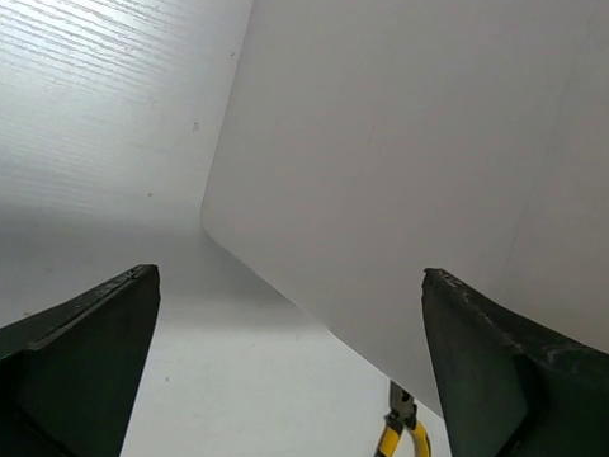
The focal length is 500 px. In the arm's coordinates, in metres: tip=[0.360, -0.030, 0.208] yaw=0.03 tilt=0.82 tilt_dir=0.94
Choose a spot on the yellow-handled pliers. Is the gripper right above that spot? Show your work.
Yellow-handled pliers: at (401, 414)
Spot straight below the gripper: (125, 179)
Gap right in the picture ≈ 0.241 m
Gap up in the picture ≈ -0.262 m
Picture right, in the arm's axes = (cos(yaw), sin(yaw)) = (cos(0.03), sin(0.03)) = (1.000, 0.030)
Picture up, in the arm's axes = (-sin(yaw), cos(yaw)) = (-0.030, 1.000)
Move = gap right × picture right + gap up × picture up = 0.241 × (1.000, 0.030) + (-0.262) × (-0.030, 1.000) = (0.249, -0.255) m
New position = tip + move = (0.360, -0.030) + (0.249, -0.255) = (0.609, -0.285) m
Distance to move = √(0.249² + (-0.255)²) = 0.356 m
Lined up (within 0.02 m)? 0.356 ≥ 0.02, so no
